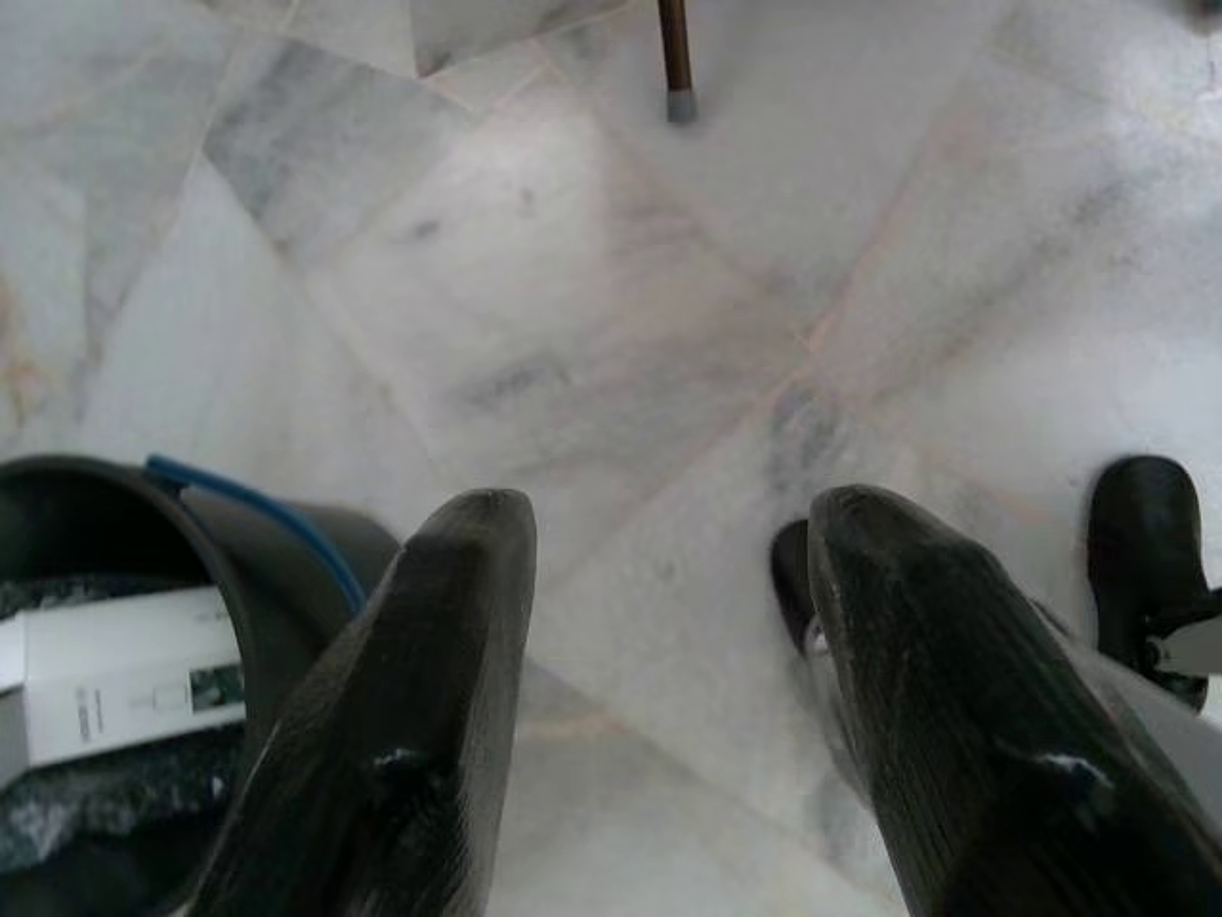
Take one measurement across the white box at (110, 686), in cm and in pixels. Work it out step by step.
Actual span ≈ 10.5 cm
Endpoints: (88, 604), (127, 746)
Apparent span = √((127 - 88)² + (746 - 604)²) = 147 px
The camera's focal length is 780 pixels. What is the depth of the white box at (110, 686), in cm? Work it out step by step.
Distance from the camera = focal length × actual span / apparent span = 780 × 10.5 / 147 = 55.7 cm
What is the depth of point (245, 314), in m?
0.754
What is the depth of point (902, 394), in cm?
61.9
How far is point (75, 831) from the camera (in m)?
0.514
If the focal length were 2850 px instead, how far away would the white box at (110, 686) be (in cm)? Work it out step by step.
Distance from the camera = focal length × actual span / apparent span = 2850 × 10.5 / 147 = 203.6 cm
